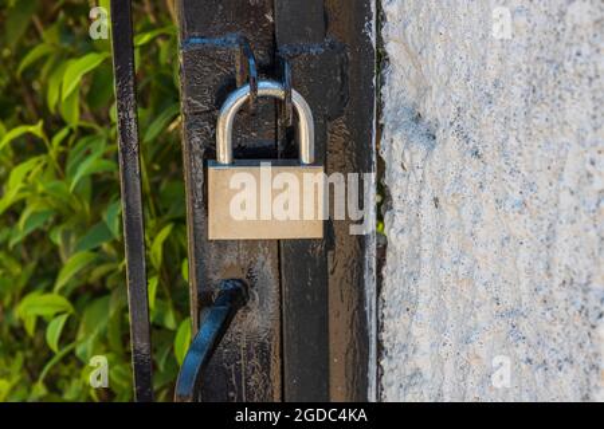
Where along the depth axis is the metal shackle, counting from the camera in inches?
About 24.1 inches

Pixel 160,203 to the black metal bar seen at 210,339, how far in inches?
About 10.0 inches

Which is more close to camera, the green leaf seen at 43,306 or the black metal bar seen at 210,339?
The black metal bar

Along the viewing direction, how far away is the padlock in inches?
About 24.2 inches

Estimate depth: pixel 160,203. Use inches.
About 33.9 inches

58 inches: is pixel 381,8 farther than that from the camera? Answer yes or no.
No

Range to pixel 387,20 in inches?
About 25.7 inches

